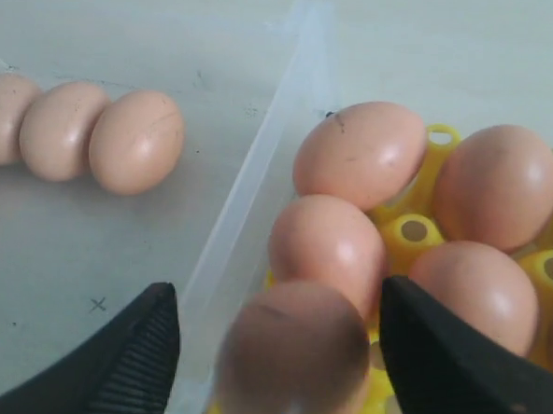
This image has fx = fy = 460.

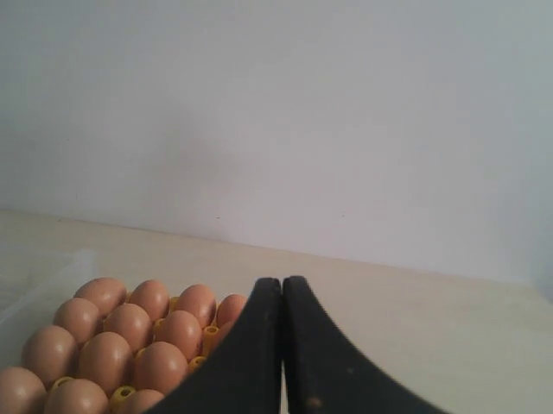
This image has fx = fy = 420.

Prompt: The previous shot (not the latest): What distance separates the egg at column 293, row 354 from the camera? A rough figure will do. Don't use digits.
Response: Four inches.

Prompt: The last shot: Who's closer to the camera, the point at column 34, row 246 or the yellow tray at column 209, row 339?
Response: The yellow tray at column 209, row 339.

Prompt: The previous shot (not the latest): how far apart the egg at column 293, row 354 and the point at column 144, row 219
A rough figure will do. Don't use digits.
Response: Six inches.

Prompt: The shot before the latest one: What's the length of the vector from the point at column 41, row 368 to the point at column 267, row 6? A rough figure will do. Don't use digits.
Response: Ten inches.

